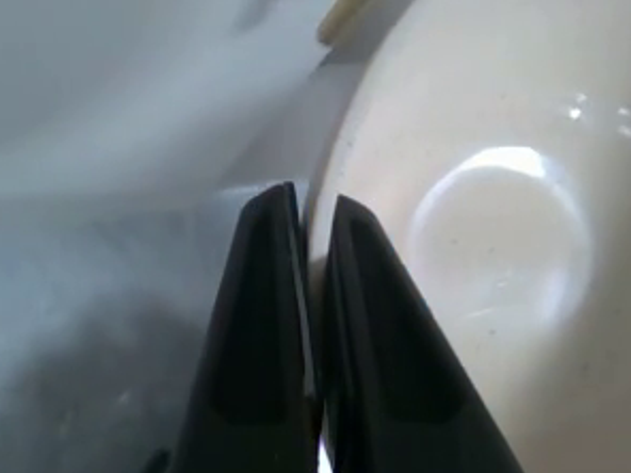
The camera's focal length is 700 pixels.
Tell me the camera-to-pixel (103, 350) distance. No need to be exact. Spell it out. Seventy-four centimetres.
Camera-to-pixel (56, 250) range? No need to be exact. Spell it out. Seventy-three centimetres.
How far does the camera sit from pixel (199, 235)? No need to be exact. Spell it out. Eighty centimetres.
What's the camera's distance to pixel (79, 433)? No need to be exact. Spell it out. Seventy-three centimetres.
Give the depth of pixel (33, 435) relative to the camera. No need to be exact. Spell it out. Seventy-one centimetres.
